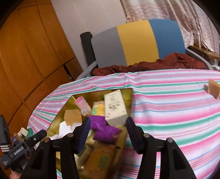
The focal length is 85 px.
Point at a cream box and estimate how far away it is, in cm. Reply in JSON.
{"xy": [114, 106], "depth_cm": 21.2}
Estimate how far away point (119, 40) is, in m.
0.779
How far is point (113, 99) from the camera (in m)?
0.236
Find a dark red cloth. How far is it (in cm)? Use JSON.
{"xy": [151, 64], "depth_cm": 39.7}
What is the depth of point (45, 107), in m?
0.540
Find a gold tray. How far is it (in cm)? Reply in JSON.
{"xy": [60, 115], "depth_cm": 29.9}
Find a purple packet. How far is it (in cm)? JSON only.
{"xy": [104, 130], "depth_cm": 18.9}
